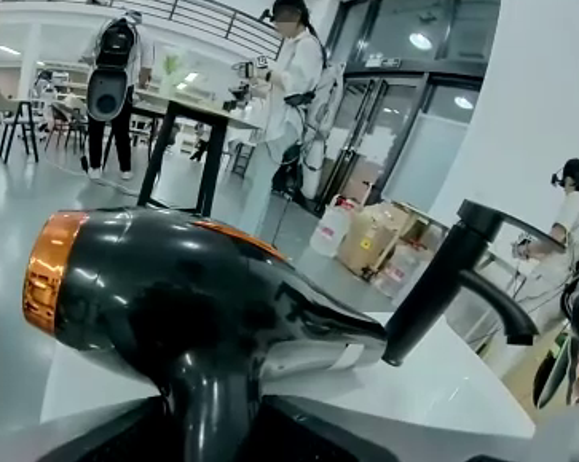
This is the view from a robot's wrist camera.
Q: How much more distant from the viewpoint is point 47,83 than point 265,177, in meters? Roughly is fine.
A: 1.5 metres.
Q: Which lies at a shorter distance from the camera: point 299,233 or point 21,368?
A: Point 21,368.
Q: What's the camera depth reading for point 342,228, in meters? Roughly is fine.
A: 2.3 metres.
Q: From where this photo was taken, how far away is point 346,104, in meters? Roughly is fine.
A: 4.1 metres.
